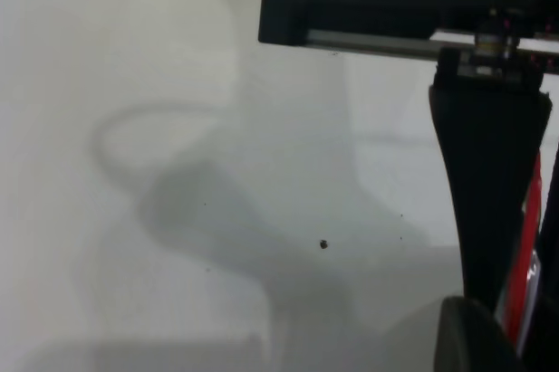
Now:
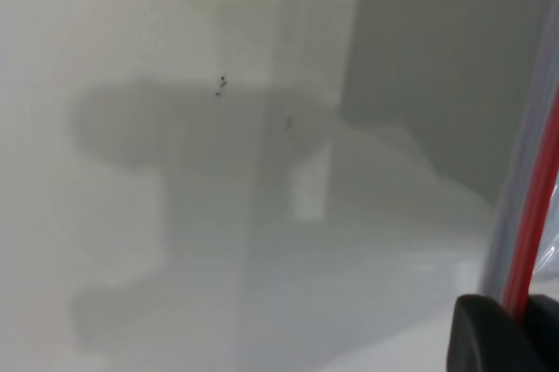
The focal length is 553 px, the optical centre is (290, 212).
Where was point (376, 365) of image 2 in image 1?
out of view
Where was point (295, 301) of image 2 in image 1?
out of view
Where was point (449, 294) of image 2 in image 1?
out of view
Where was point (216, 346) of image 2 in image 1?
out of view
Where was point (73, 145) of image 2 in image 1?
out of view
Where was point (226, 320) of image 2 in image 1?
out of view
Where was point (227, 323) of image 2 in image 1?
out of view
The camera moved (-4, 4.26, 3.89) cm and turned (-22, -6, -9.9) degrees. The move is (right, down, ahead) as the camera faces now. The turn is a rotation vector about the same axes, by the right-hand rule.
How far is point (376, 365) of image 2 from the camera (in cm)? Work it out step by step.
In image 1: out of view, so can't triangulate
Depth by eye ≈ 24.6 cm
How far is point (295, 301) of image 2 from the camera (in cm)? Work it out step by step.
In image 1: out of view, so can't triangulate
Depth by eye ≈ 23.5 cm
